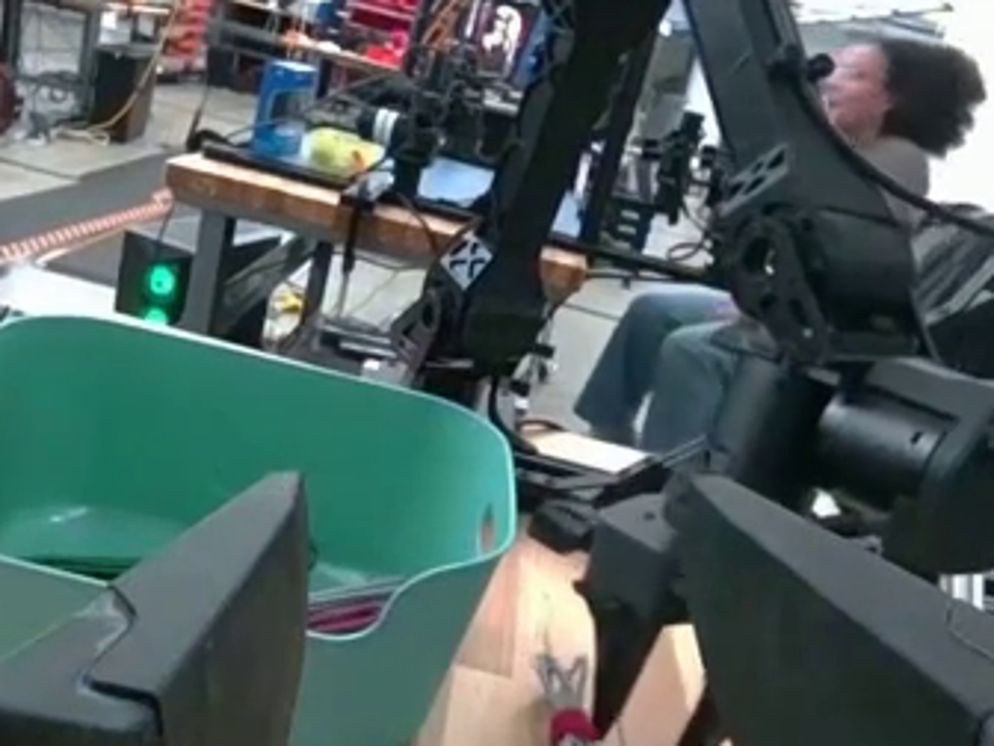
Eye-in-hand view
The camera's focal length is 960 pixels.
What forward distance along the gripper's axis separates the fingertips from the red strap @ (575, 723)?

Estimated 28 cm.

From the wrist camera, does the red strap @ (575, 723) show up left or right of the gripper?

Right!

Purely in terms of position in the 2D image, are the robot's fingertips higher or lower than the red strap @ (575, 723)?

The robot's fingertips are higher in the 2D image.

